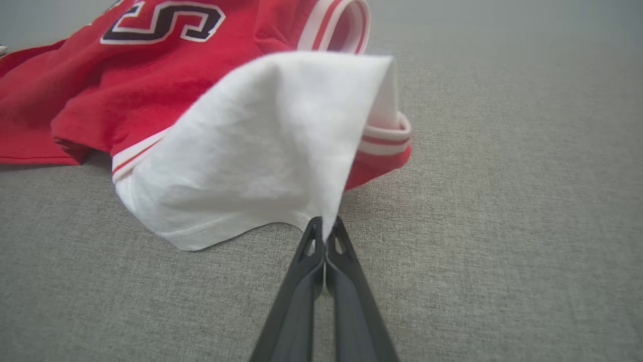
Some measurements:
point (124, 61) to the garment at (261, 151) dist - 4.6 inches
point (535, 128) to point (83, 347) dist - 11.7 inches
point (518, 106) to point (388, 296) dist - 7.1 inches
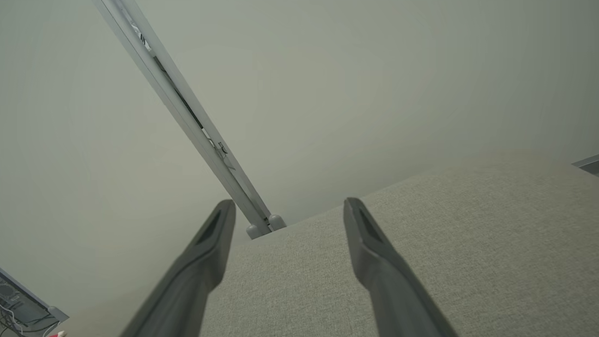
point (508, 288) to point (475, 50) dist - 20.8 inches
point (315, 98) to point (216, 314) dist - 19.1 inches
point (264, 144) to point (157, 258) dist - 21.5 inches
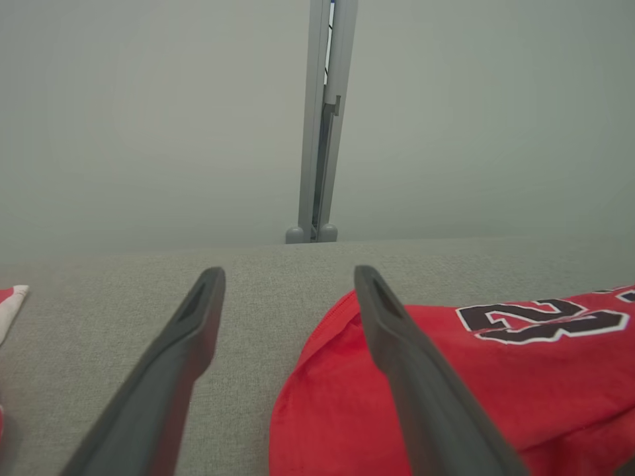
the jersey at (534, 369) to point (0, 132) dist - 30.3 inches
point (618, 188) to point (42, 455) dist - 43.4 inches
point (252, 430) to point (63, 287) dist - 10.1 inches
